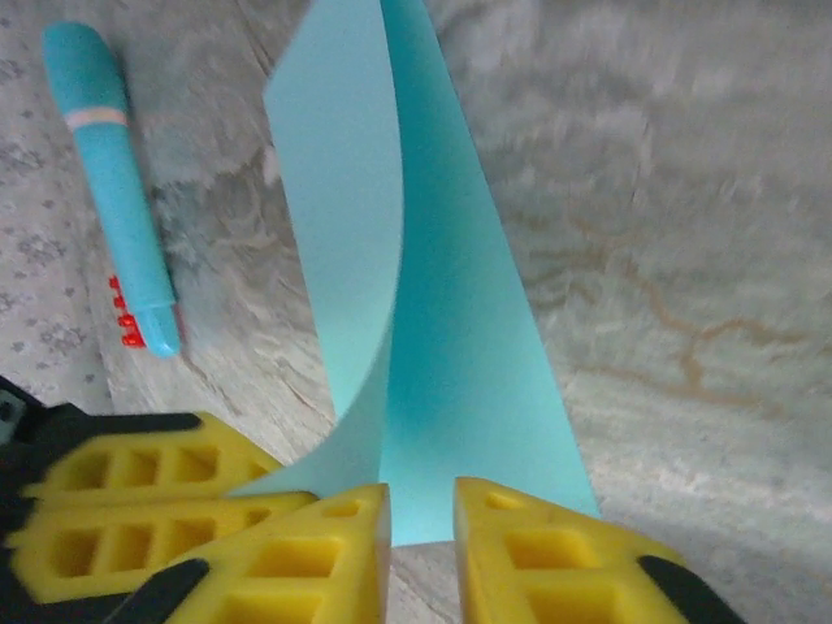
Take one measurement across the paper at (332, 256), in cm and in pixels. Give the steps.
Real size ~ 20.3 cm
Edges: (272, 78), (429, 541)
Size in the image = sqrt((429 - 272)**2 + (541 - 78)**2) = 489 px
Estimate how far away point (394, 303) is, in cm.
18.0
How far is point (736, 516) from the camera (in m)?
0.113
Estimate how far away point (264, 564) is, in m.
0.069
